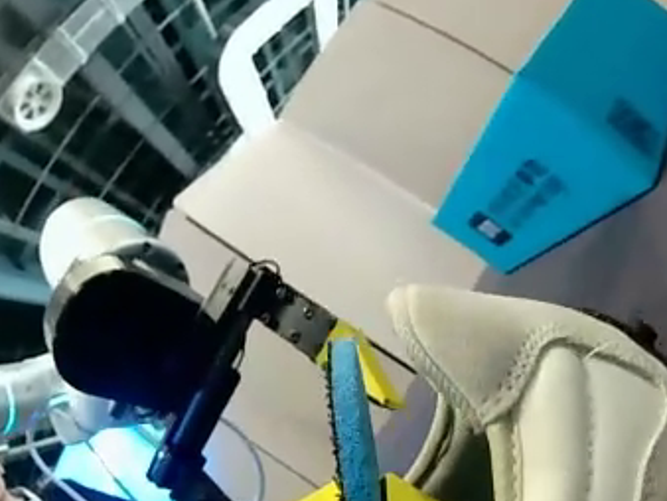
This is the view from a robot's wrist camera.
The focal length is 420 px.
Is it the point at (498, 432) or the point at (249, 194) that's farther from the camera? point at (249, 194)
Is it the point at (472, 229) or the point at (512, 152) that's farther from the camera? point at (472, 229)
Is it the point at (168, 480) or the point at (281, 182) that's farther from the camera? point at (281, 182)
